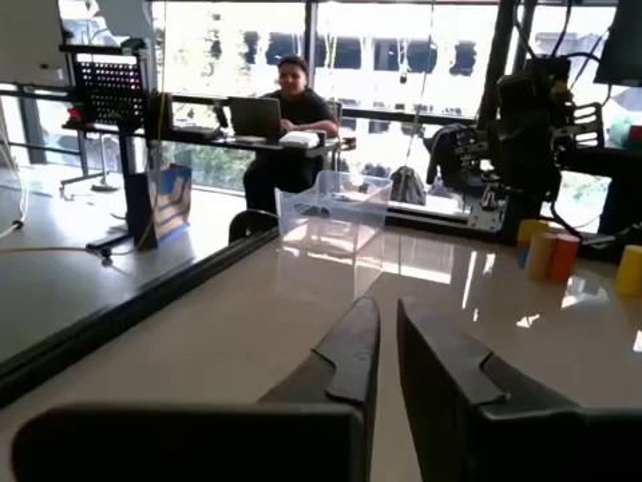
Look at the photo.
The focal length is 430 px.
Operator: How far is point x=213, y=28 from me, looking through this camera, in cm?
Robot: 343.7 cm.
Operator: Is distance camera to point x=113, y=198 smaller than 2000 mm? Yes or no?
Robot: No.
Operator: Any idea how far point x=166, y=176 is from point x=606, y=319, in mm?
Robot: 2896 mm.
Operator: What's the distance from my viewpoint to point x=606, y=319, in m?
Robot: 0.481 m.
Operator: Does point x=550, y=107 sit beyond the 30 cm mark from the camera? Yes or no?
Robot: Yes.
